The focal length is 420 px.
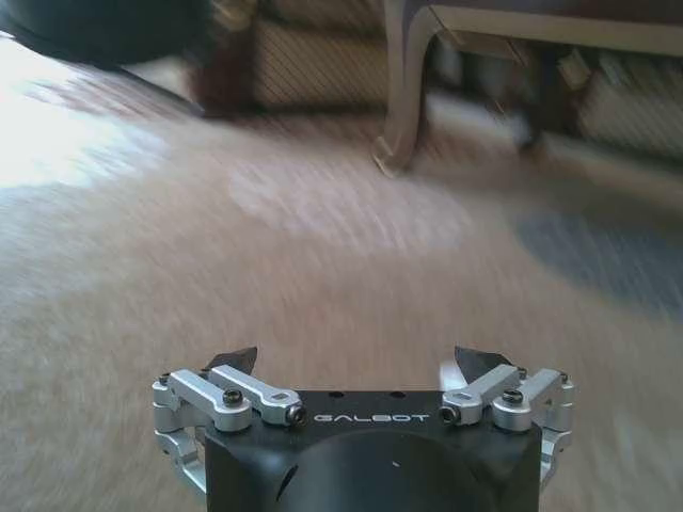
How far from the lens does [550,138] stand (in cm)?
146.6
